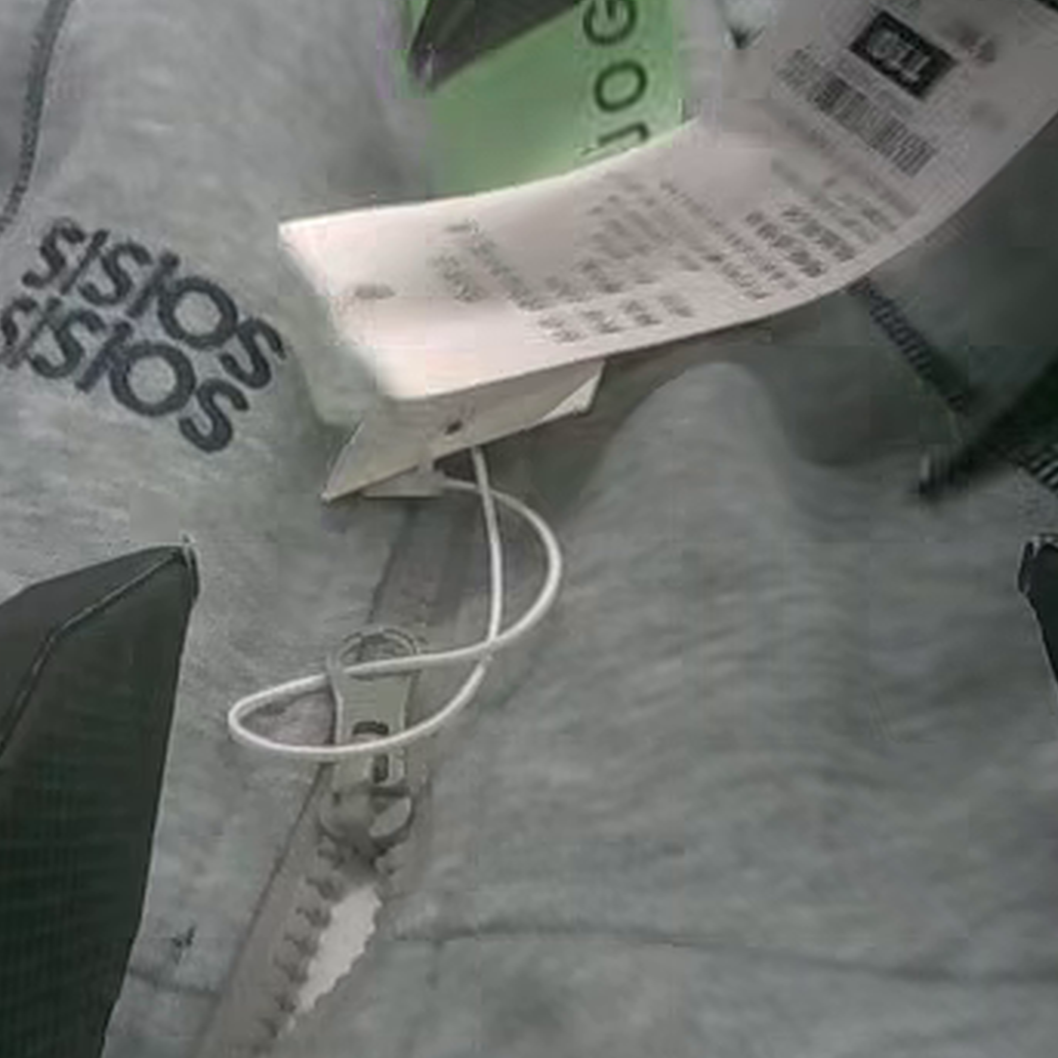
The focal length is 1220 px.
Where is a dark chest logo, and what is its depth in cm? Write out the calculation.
Pixel: (131, 343)
Edges: (22, 286), (269, 384)
Span in pixels = √((269 - 22)² + (384 - 286)²) = 266 px
Real span ≈ 3.3 cm
Distance = focal length · real span / span in pixels = 1220 · 3.3 / 266 = 15.1 cm
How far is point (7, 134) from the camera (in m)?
0.172
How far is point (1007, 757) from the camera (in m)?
0.105
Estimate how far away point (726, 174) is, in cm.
17.3
